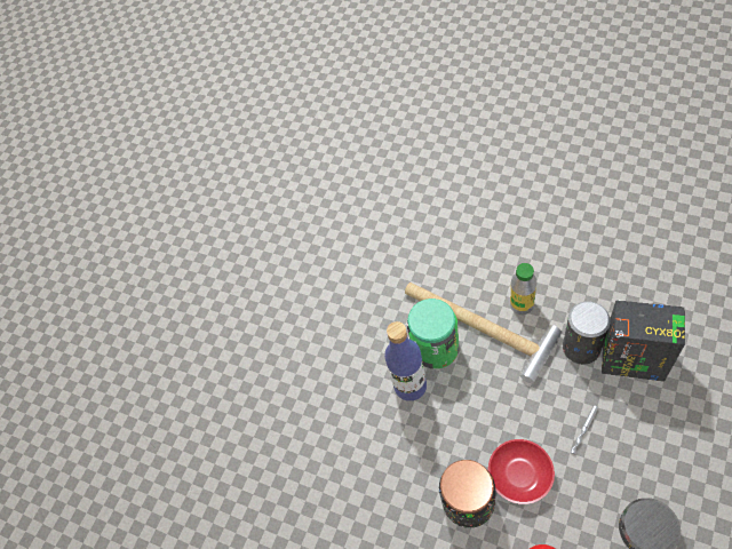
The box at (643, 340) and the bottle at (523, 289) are 0.22 m apart.
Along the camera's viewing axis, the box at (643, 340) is 1.12 m out.
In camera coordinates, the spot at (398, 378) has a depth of 1.20 m.
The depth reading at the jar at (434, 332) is 1.21 m.
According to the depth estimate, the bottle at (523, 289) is 1.26 m from the camera.
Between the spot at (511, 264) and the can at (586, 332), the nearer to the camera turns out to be the can at (586, 332).
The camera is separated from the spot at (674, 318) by 1.13 m.
